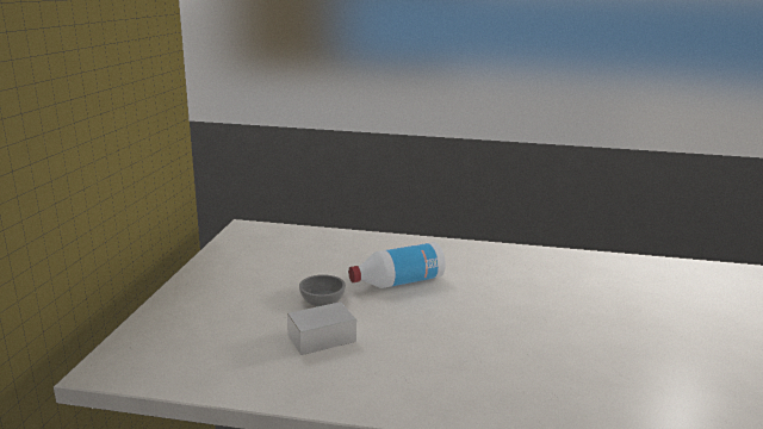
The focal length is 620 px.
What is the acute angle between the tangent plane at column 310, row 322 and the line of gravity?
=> 89°
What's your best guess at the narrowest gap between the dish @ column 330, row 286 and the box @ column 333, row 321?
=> 5.3 centimeters
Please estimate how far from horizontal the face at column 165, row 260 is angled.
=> 90°
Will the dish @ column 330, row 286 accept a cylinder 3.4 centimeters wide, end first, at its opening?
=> yes
